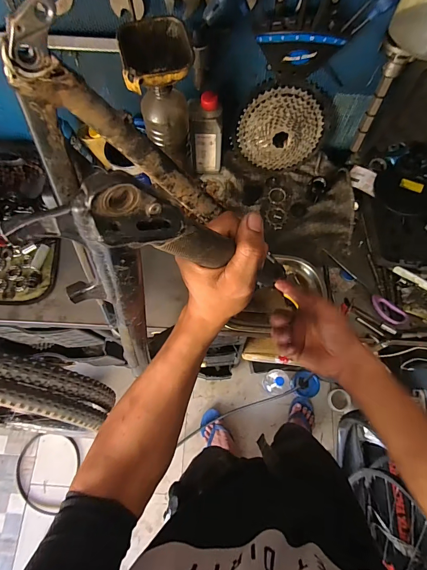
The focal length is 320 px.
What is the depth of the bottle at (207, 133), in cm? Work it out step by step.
Opposite edges: (204, 91), (208, 175)
Actual span ≈ 16.9 cm
Span in pixels = √((208 - 204)² + (175 - 91)²) = 84 px
Depth = focal length × actual span / span in pixels = 320 × 16.9 / 84 = 64.4 cm
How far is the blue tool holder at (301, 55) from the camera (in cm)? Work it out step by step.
Opposite edges: (256, 41), (346, 41)
Actual span ≈ 14.3 cm
Span in pixels = 346 - 256 = 90 px
Depth = focal length × actual span / span in pixels = 320 × 14.3 / 90 = 50.8 cm
